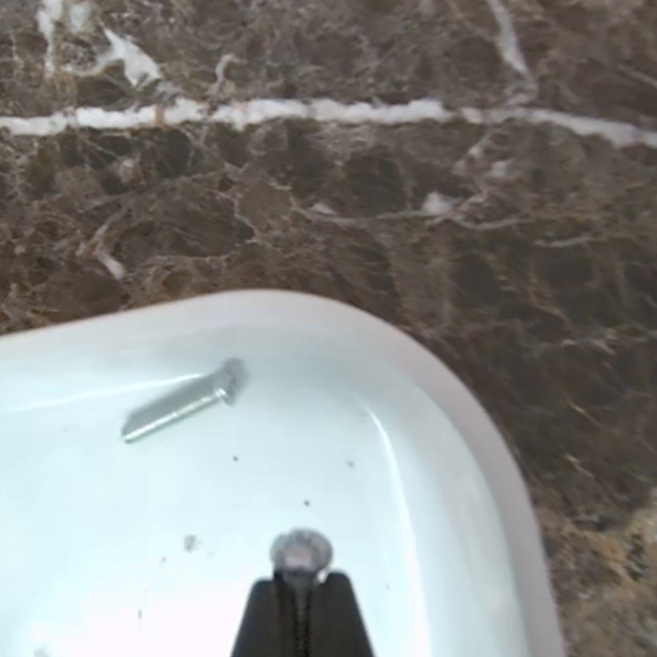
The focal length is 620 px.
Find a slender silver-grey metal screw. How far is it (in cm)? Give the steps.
Location: (212, 390)
Endpoints: (122, 438), (241, 377)
Size in pixels = √((241 - 122)² + (438 - 377)²) = 134 px
True size ≈ 3.7 cm
Depth = focal length · true size / size in pixels = 620 · 3.7 / 134 = 17.1 cm
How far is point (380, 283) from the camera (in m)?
0.173
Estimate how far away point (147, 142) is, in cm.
17.9
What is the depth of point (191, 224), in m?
0.177
